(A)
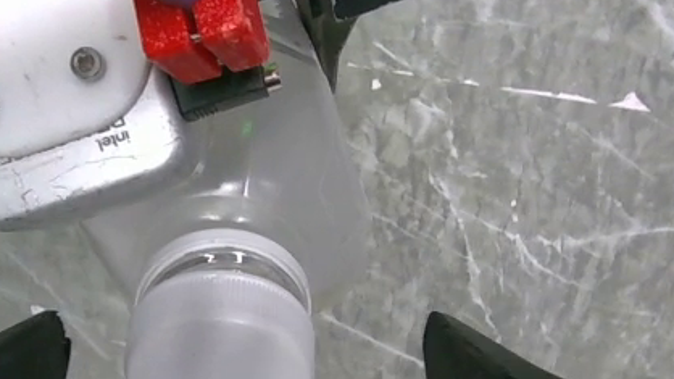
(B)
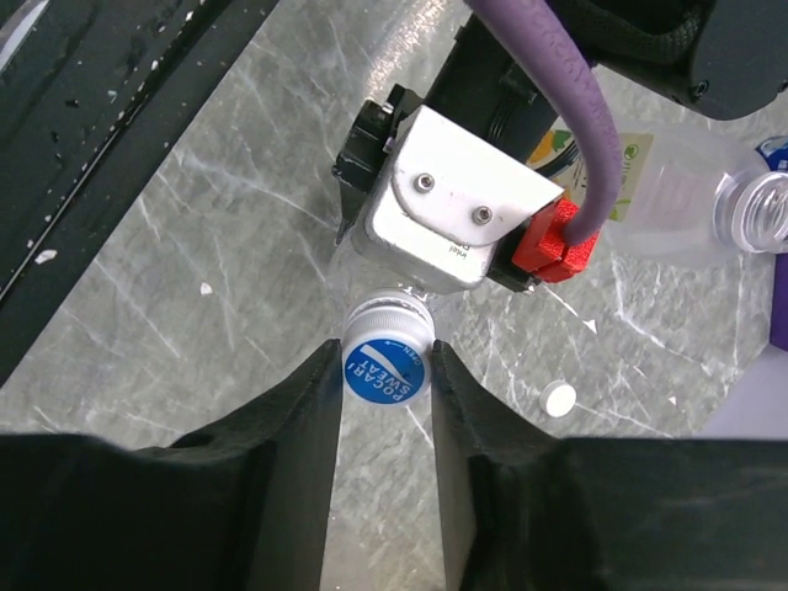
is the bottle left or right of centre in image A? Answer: Left
